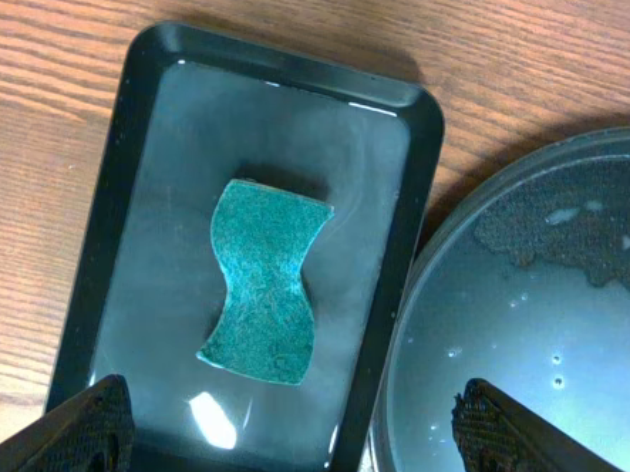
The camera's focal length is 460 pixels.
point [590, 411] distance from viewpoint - 323 mm
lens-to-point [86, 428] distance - 74 mm
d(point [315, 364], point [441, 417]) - 92 mm
